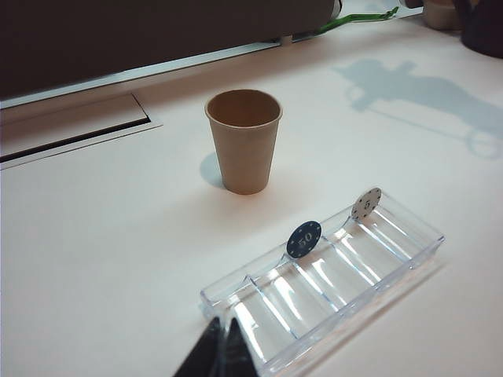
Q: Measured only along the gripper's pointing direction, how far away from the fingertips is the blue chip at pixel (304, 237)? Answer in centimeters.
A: Roughly 18.5 cm.
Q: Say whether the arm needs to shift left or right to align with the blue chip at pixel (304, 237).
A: Right, judging by the image.
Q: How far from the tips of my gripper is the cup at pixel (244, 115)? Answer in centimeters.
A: The gap is 30.7 cm.
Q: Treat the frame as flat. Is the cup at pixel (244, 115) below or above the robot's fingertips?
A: In the frame, the cup at pixel (244, 115) is above the robot's fingertips.
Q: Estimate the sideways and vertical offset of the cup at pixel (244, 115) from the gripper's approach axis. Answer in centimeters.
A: To center the cup at pixel (244, 115) on the tool axis, the gripper moves 0.9 cm to the left and 3.6 cm down.
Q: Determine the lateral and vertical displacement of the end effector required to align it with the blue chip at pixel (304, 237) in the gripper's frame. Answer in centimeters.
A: It's 4.7 cm to the right and 10.6 cm down in the gripper's frame.
